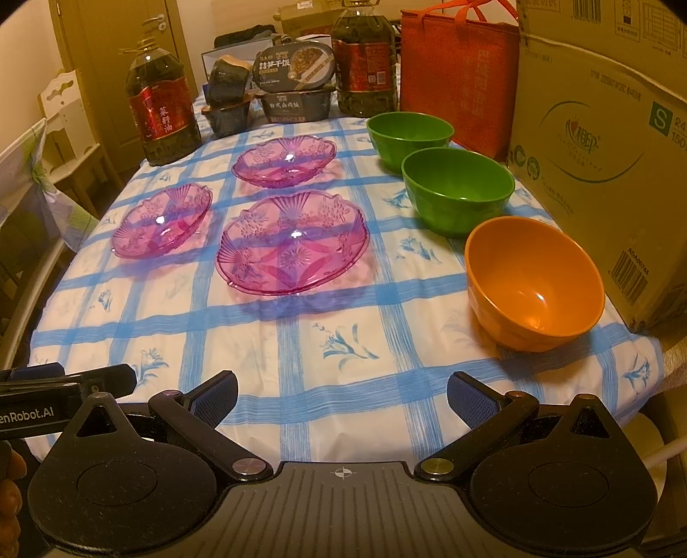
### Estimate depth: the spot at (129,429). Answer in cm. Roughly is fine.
6

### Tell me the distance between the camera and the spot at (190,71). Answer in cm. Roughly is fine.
148

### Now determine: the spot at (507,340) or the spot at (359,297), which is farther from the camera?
spot at (359,297)

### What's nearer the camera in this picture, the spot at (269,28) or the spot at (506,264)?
spot at (506,264)

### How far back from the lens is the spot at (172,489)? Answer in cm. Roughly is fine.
4

